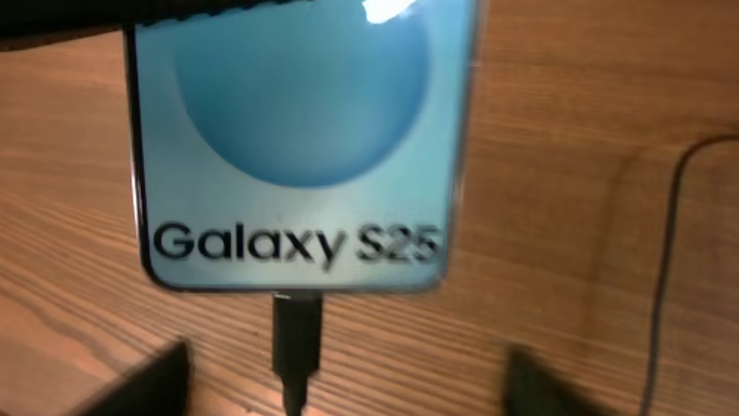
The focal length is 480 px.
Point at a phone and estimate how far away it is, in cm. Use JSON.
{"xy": [298, 95], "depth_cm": 9.5}
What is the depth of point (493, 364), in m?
0.318
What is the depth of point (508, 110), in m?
0.330
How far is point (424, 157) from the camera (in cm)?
10.1
